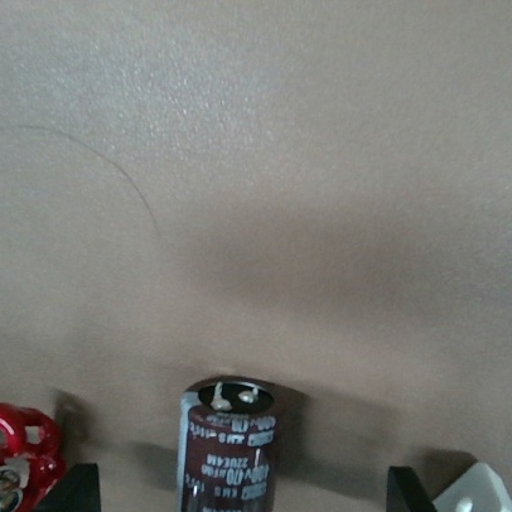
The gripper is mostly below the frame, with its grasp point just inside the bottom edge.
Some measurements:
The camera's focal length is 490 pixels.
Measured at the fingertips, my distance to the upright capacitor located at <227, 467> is 1.6 inches.
